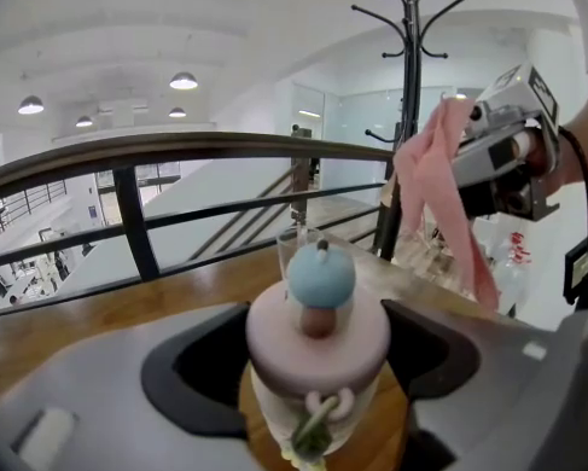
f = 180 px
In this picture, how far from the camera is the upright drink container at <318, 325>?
3.3 inches
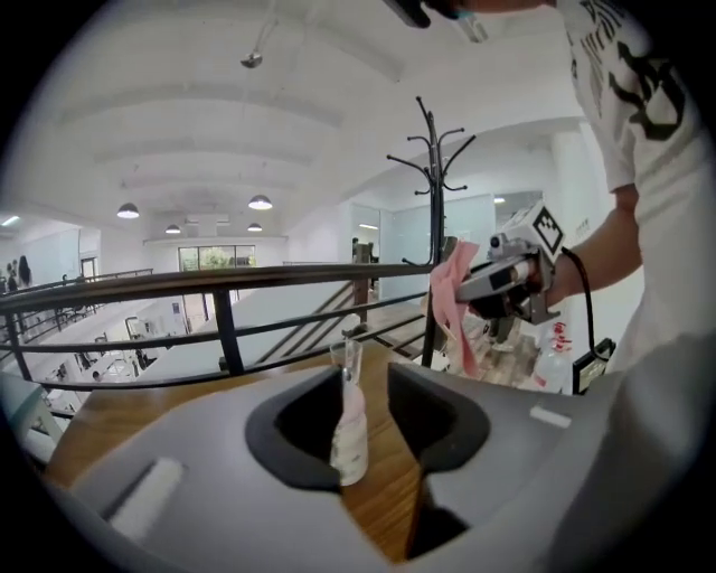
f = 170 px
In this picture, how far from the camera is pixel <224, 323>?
20.3 inches
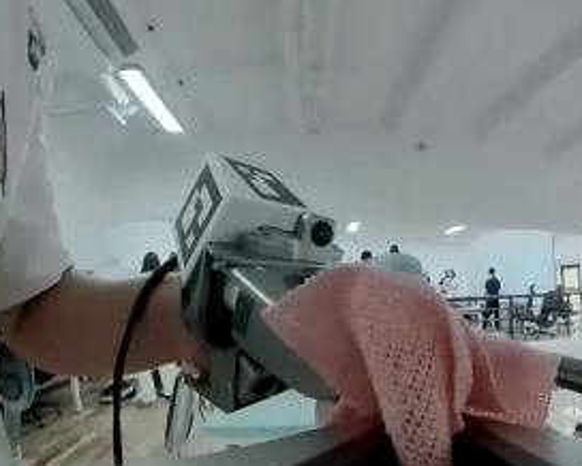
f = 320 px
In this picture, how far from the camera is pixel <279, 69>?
144.1 inches
